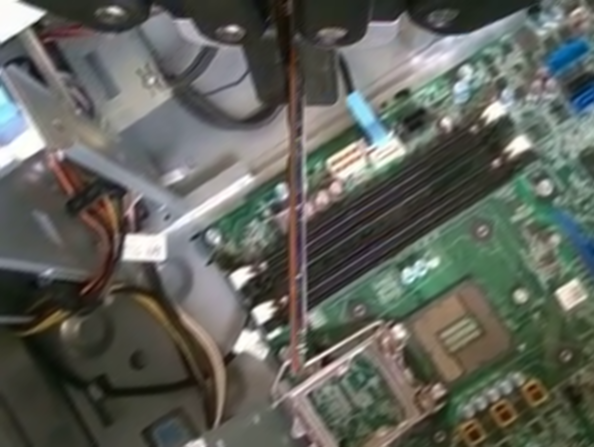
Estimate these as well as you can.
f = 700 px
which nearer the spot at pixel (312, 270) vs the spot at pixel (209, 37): The spot at pixel (209, 37)
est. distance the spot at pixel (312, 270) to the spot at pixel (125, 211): 9.8 centimetres
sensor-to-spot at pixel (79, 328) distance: 38.2 centimetres
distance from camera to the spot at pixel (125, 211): 35.0 centimetres
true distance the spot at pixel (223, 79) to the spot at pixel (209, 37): 27.3 centimetres
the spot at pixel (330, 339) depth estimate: 35.2 centimetres
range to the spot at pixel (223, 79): 39.6 centimetres
